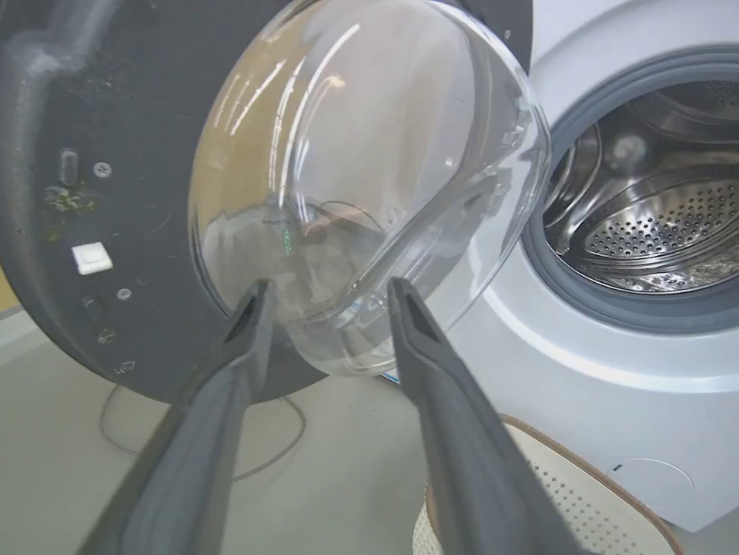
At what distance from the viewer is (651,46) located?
39.2cm

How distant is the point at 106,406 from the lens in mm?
604

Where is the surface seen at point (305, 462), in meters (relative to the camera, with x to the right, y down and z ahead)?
(-0.106, 0.303, 0.611)

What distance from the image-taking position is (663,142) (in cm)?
70.8

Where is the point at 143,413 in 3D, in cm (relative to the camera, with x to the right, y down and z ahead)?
(-39.0, 23.5, 61.4)

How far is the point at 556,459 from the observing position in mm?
560

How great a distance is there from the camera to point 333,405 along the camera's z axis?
70.9 cm

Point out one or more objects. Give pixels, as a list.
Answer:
- door (80, 92)

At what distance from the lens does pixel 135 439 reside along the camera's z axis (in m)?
0.569

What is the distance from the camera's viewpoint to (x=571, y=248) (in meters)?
0.860

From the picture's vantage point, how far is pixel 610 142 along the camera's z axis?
2.466ft

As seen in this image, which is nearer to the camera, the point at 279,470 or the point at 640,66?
the point at 640,66

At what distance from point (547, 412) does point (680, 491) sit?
0.226 metres

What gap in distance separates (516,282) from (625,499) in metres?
0.313

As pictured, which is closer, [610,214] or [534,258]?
[534,258]

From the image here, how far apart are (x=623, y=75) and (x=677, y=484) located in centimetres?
59.4

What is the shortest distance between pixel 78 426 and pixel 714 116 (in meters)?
1.145

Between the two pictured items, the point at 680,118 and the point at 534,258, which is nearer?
the point at 534,258
